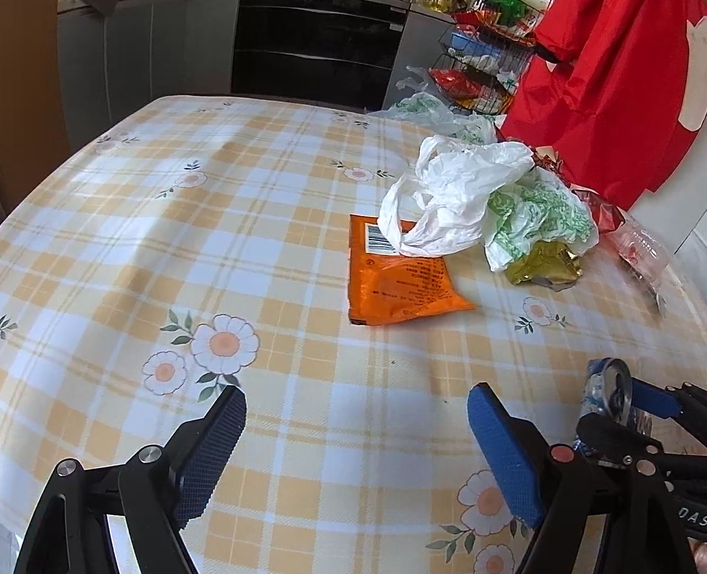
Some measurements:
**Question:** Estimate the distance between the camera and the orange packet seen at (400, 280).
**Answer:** 0.219 metres

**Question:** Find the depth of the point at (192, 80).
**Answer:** 1.491 metres

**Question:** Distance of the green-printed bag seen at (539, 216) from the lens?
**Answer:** 0.220 metres

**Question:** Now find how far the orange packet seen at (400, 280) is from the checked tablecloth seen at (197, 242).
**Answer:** 0.147 metres

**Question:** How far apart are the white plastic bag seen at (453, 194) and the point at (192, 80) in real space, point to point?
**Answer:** 2.017 metres

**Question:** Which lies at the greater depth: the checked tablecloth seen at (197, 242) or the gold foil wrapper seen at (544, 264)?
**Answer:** the gold foil wrapper

